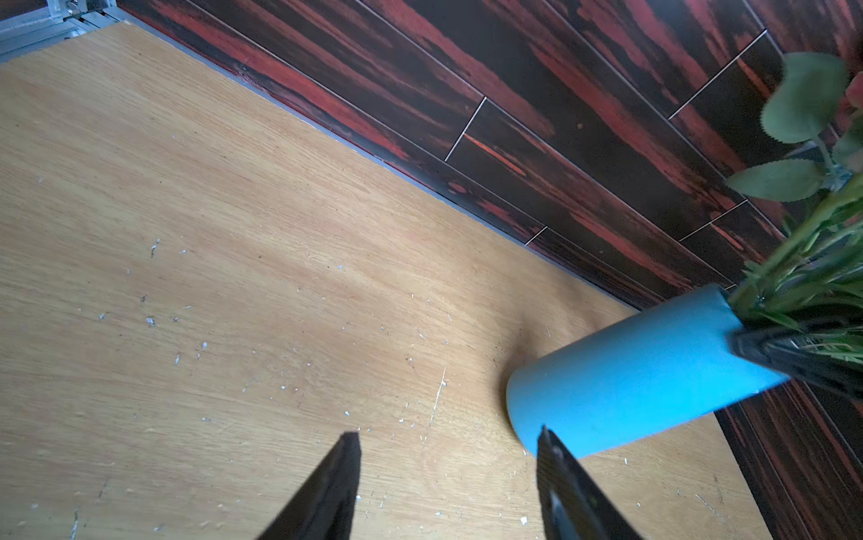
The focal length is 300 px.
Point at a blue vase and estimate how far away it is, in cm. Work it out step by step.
Position in the image: (654, 372)
Edges: (514, 430), (726, 341)
Span in the image = sqrt((726 - 514)^2 + (430 - 341)^2) = 230 px
True span: about 19.1 cm
Distance from the camera = focal length * true span / span in the image = 300 * 19.1 / 230 = 24.9 cm
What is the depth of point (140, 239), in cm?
23.9
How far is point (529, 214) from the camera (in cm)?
53.0
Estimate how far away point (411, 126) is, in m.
0.434
